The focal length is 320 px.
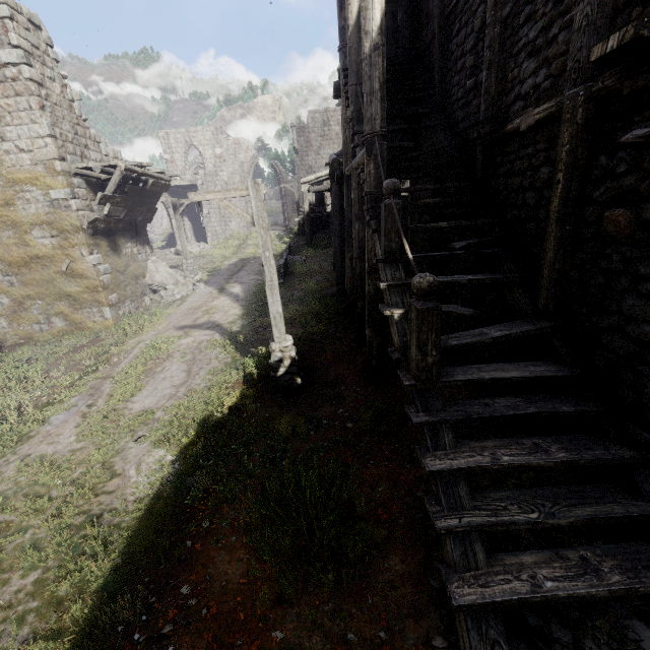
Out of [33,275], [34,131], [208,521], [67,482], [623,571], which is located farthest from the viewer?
[33,275]

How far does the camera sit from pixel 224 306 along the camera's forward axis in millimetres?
14727

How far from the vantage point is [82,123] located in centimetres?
1351

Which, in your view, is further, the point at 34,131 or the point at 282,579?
the point at 34,131

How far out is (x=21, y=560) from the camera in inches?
175

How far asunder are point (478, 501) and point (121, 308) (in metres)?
15.7

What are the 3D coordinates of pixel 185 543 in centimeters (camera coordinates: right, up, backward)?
(-196, -307, -456)

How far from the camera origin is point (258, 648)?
3408mm

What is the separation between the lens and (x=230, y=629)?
3592mm

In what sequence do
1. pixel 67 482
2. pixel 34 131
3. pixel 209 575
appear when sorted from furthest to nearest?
pixel 34 131 → pixel 67 482 → pixel 209 575

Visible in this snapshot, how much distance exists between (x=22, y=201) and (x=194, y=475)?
13.0 meters

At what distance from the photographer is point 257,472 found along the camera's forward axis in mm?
5629

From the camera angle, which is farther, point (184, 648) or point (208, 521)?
point (208, 521)

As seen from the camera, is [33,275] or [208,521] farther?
[33,275]

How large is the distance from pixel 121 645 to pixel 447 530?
371 cm

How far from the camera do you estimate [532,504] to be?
3.39m

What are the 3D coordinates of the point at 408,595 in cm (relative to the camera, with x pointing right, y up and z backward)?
(94, -303, -364)

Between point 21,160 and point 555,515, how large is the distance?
17360 millimetres

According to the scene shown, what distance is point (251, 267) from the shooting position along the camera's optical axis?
21438 mm

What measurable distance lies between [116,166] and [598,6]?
14.8 m

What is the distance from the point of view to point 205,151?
3306 cm

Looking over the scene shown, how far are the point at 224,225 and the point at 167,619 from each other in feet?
118

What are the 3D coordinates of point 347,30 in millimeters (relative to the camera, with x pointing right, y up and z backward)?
(529, 6806, -7523)
